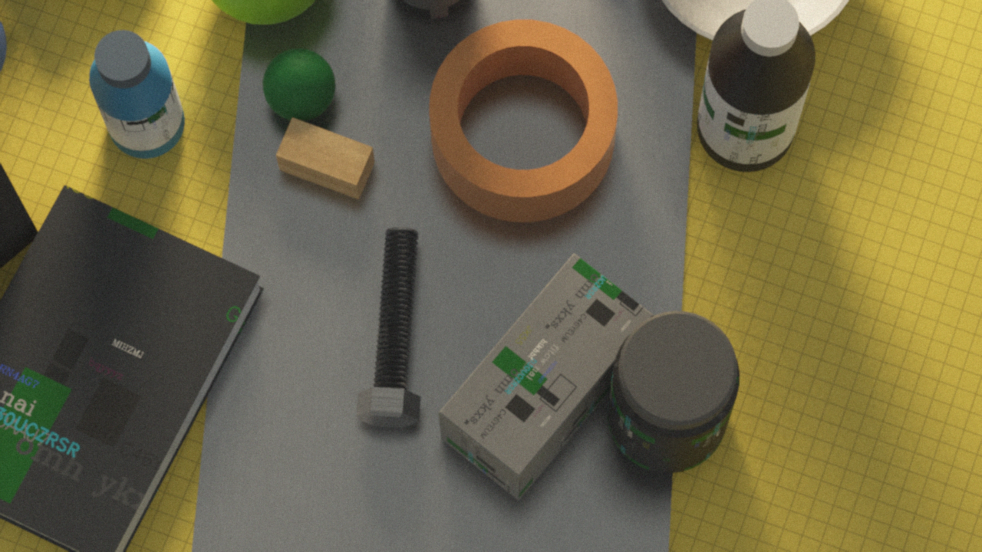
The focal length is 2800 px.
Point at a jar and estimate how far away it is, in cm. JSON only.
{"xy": [672, 392], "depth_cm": 149.3}
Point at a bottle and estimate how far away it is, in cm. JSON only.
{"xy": [755, 86], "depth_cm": 152.9}
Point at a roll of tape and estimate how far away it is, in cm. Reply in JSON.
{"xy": [523, 57], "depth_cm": 163.9}
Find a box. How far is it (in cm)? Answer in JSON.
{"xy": [542, 377], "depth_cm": 154.7}
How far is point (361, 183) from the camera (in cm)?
163.4
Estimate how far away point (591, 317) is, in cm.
155.7
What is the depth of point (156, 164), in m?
1.654
